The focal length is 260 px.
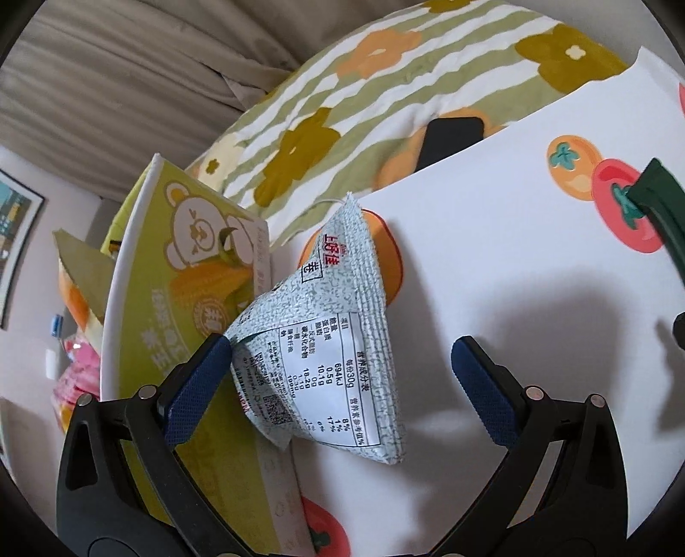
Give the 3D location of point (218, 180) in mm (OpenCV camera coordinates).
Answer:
(-445, -299, 835)

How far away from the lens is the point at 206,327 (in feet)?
0.44

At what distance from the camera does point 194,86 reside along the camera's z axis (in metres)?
0.78

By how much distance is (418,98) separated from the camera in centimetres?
45.9

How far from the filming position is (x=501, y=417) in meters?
0.06

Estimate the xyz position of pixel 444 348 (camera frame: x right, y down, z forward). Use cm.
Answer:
(5.3, 4.4, 12.4)

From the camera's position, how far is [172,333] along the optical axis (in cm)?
11.3

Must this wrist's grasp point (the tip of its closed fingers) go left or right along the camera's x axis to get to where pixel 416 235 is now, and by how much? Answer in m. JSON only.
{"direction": "right", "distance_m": 0.045}

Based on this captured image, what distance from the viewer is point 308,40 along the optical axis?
0.77 m

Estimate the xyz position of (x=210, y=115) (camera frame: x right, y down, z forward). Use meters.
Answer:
(-0.625, -0.704, 0.987)

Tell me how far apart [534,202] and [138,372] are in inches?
8.69

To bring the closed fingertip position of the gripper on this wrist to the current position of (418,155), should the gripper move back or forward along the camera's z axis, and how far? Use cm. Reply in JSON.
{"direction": "forward", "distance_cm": 30.2}

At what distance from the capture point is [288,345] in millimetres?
106

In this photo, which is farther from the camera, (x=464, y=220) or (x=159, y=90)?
(x=159, y=90)

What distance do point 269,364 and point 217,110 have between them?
1.27 metres

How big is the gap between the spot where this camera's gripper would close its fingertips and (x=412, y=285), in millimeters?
48

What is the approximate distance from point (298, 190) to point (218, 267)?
0.44 meters

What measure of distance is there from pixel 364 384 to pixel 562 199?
5.54 inches

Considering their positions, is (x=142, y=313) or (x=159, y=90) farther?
(x=159, y=90)

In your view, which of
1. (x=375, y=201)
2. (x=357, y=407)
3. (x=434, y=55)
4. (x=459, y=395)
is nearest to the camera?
(x=357, y=407)

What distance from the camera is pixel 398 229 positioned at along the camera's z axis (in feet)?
0.53

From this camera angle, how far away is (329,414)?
0.09 meters

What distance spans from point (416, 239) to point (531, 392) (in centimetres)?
10.8

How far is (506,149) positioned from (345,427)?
0.18 metres

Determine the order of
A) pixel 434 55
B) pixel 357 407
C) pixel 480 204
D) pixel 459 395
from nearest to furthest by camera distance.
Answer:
1. pixel 357 407
2. pixel 459 395
3. pixel 480 204
4. pixel 434 55

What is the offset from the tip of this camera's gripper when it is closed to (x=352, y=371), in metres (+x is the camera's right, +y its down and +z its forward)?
(0.004, 0.005, -0.039)

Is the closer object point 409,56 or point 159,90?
point 409,56
